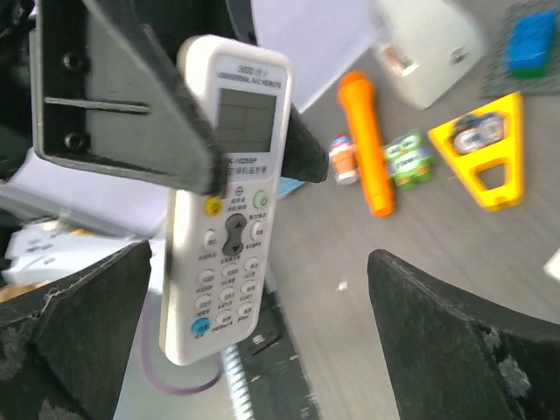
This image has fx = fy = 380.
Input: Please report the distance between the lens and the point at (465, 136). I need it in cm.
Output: 44.0 cm
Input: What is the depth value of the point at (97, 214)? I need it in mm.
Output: 781 mm
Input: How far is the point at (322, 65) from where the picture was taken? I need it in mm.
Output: 701 mm
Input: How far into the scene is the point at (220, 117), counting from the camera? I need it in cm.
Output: 12.5 cm
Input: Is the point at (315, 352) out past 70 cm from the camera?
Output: Nope
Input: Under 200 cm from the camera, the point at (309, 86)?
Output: Yep
